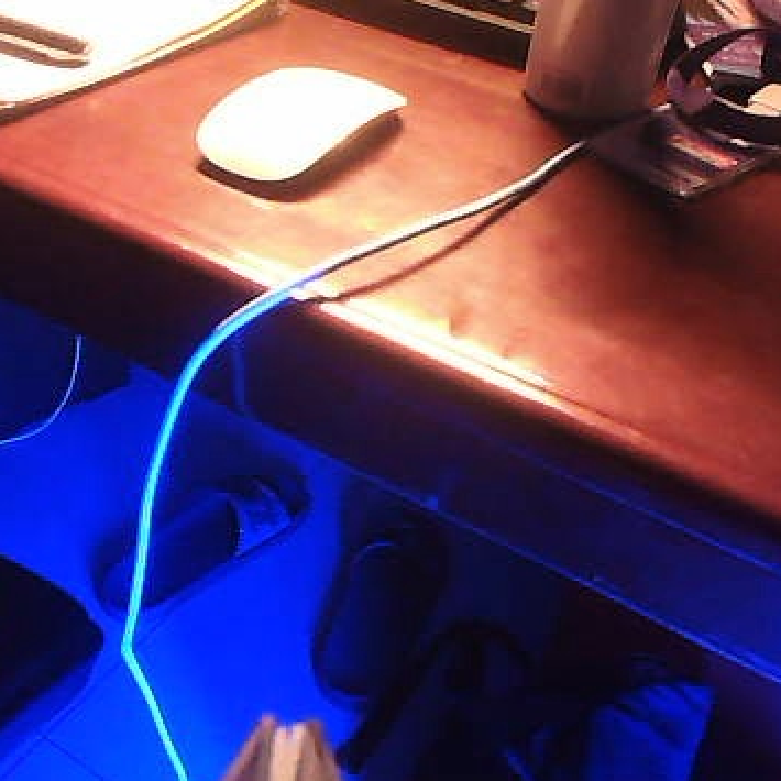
how far left-right is the white mouse at (287, 119) relative to the hand
Answer in centimeters. Digits only. Count left as positive. Answer: 3.8
Depth to the white mouse at (287, 119), please. Answer in centimeters. Digits only. Answer: 44.3
